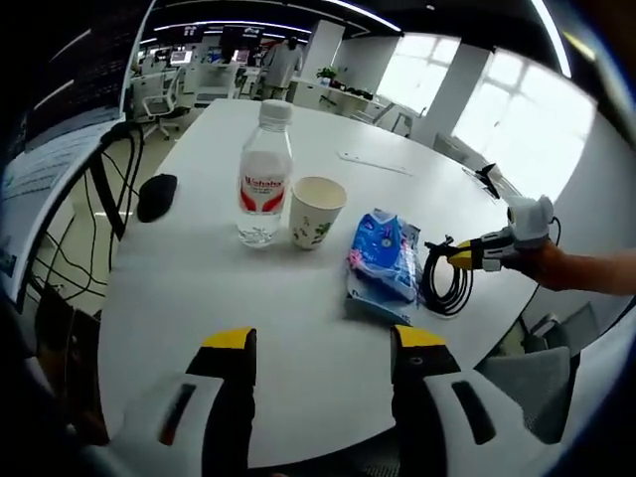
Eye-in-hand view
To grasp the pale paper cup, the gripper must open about 5.6 centimetres.
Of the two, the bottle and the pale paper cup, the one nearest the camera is the bottle.
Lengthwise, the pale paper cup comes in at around 9.7 centimetres.
